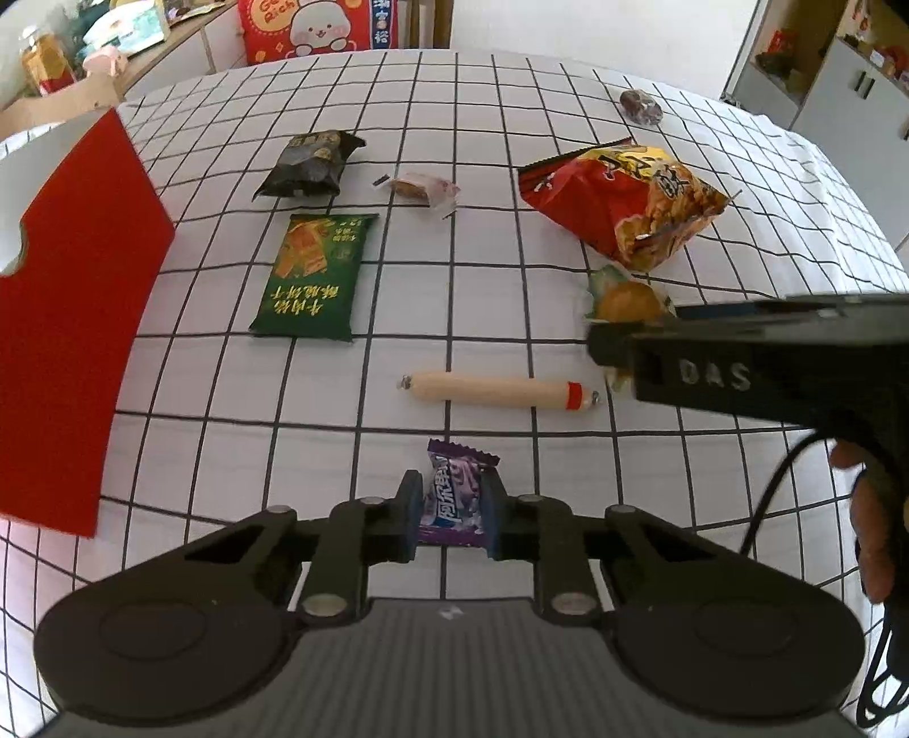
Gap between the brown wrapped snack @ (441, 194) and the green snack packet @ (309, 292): 1.1 in
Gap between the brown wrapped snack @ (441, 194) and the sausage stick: 4.1 in
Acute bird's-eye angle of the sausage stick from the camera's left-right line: 5°
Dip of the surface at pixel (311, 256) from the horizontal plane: 3°
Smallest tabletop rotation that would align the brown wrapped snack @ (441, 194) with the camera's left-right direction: 30°
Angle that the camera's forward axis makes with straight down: 27°
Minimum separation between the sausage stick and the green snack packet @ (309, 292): 1.3 in
